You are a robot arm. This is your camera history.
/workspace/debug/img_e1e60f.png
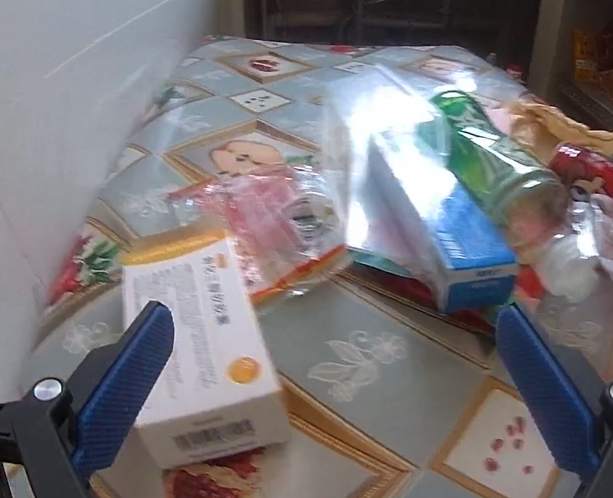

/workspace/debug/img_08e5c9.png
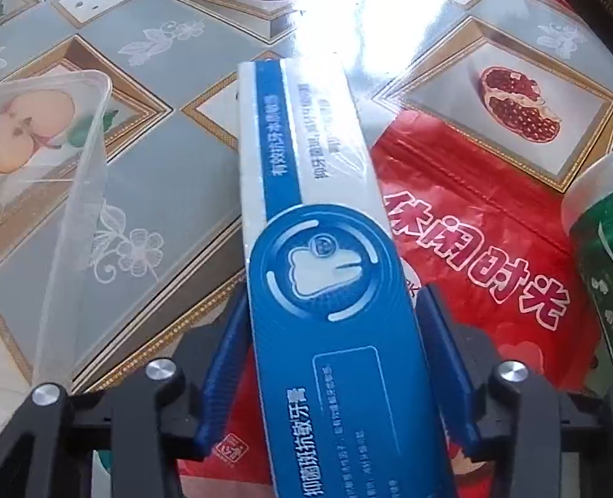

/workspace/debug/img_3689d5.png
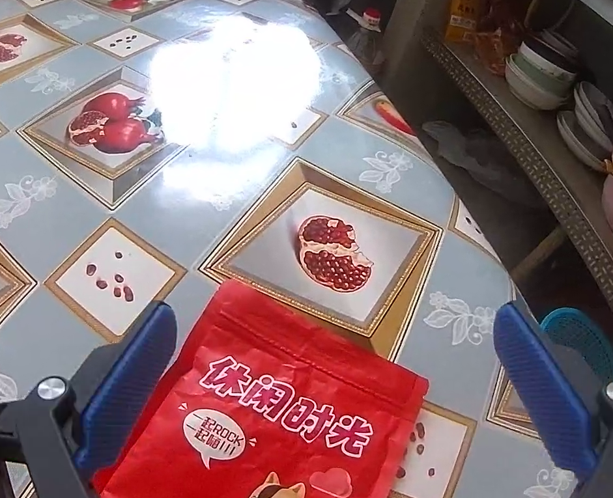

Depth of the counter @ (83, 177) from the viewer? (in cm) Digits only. 25.7
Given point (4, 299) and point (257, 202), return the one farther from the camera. point (257, 202)
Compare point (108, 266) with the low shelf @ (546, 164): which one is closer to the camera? point (108, 266)
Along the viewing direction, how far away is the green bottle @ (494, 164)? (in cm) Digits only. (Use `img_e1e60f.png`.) 26.1
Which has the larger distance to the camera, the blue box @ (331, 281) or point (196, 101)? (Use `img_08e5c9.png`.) point (196, 101)
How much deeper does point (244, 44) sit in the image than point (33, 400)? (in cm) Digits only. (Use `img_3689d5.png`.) 33.9
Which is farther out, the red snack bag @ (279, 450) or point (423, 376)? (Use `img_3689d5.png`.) point (423, 376)
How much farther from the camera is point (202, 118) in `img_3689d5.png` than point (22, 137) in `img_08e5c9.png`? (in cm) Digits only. 13.6
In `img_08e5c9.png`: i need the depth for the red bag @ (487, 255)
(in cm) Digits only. 15.6
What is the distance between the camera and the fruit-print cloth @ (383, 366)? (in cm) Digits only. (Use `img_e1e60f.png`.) 21.9
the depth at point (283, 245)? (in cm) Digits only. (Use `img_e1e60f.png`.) 27.6
